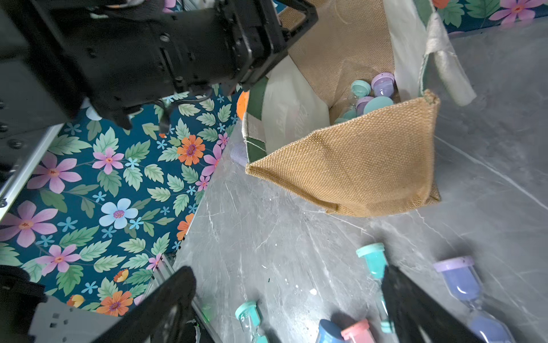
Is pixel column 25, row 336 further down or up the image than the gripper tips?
down

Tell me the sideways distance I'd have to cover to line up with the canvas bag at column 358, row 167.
right 8.4 centimetres

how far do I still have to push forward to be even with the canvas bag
about 13.0 centimetres

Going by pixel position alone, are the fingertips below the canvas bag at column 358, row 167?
yes

